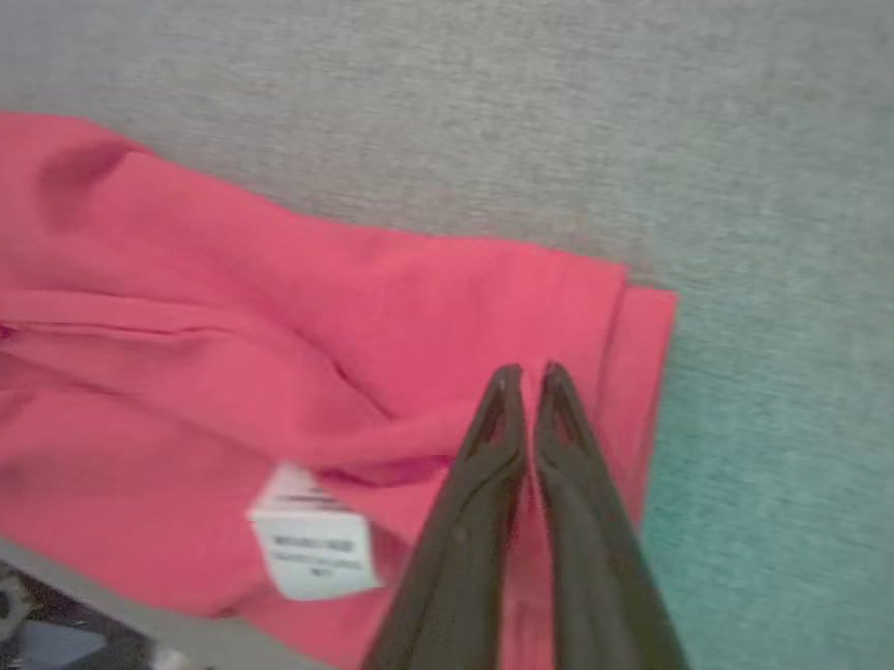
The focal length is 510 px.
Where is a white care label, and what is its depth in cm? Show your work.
Position in the image: (315, 545)
Edge pixels: (289, 463), (335, 598)
Apparent size = √((335 - 289)² + (598 - 463)²) = 143 px
Physical size ≈ 3.3 cm
Depth = focal length · physical size / apparent size = 510 · 3.3 / 143 = 11.8 cm
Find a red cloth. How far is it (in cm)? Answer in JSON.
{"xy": [221, 339], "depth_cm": 12.8}
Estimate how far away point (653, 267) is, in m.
0.125
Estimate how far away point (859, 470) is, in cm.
11.5
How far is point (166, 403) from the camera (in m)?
0.133
